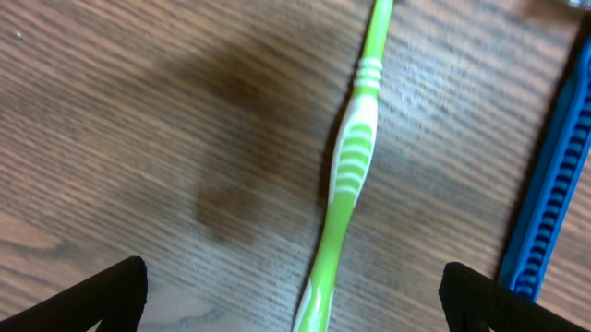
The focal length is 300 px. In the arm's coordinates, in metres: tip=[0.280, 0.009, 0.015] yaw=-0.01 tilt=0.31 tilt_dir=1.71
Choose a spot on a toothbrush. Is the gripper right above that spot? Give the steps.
Toothbrush: at (355, 138)
Going straight down, the gripper lands at: (297, 240)
Gap right in the image ~ 0.020 m
Gap up in the image ~ 0.042 m
Image right, in the arm's axes = (cos(yaw), sin(yaw)) = (cos(-0.01), sin(-0.01)) = (1.000, -0.010)
Image up, in the arm's axes = (-sin(yaw), cos(yaw)) = (0.010, 1.000)
Move = gap right * image right + gap up * image up = 0.020 * (1.000, -0.010) + 0.042 * (0.010, 1.000) = (0.020, 0.042) m
New position = tip + move = (0.280, 0.009) + (0.020, 0.042) = (0.300, 0.051) m
Distance to move = sqrt(0.020**2 + 0.042**2) = 0.047 m
Lined up (within 0.02 m)? 0.047 >= 0.02, so no
